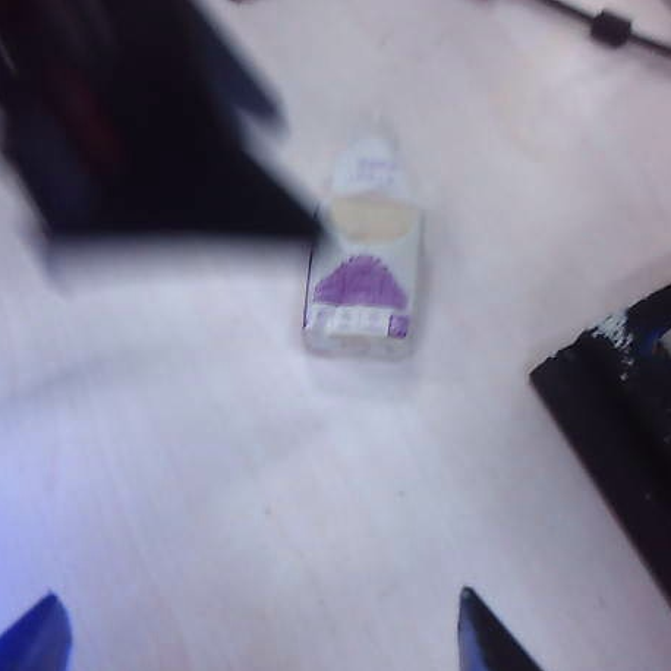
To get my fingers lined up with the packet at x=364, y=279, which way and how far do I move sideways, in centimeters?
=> right 1.9 centimeters
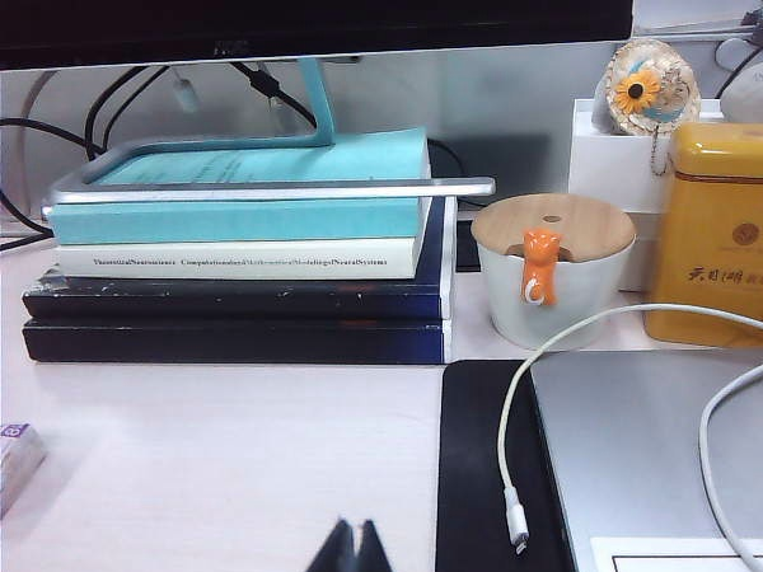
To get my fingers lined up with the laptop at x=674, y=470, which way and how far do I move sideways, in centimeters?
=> right 12.6 centimeters
